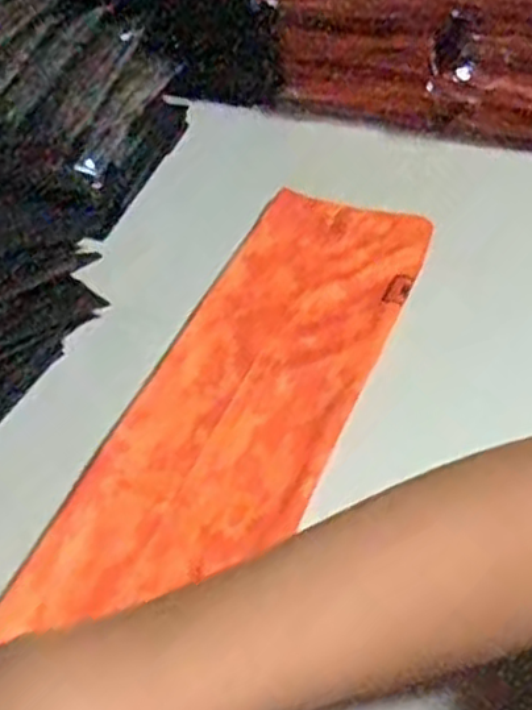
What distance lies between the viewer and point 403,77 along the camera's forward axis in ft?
2.08

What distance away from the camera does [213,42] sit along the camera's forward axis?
665 millimetres

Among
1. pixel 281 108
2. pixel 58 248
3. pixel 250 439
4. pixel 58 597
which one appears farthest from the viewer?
pixel 281 108

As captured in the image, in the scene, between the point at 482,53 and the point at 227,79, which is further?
the point at 227,79

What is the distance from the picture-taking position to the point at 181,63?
675mm

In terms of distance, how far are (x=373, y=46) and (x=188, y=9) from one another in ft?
0.46

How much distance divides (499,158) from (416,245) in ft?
0.47

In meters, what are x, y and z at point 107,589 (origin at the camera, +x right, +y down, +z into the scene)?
(-0.075, 0.112, 0.409)

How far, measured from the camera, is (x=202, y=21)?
65.7 cm

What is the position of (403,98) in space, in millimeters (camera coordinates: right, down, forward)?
(104, -194, 643)

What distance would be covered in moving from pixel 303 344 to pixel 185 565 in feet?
0.53

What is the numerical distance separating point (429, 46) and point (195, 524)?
0.39 metres

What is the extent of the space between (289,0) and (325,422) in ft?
1.12

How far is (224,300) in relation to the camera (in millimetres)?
547

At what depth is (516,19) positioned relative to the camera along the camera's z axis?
0.57m

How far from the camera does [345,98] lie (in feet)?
2.17

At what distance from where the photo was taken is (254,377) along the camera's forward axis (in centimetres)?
50.2

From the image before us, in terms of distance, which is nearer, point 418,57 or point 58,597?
point 58,597

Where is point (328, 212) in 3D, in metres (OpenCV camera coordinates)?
(0.044, -0.098, 0.592)

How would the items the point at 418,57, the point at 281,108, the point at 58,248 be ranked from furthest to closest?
the point at 281,108, the point at 418,57, the point at 58,248

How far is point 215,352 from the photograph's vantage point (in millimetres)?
517

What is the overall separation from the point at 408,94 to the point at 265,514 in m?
0.36

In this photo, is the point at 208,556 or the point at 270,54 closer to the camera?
the point at 208,556
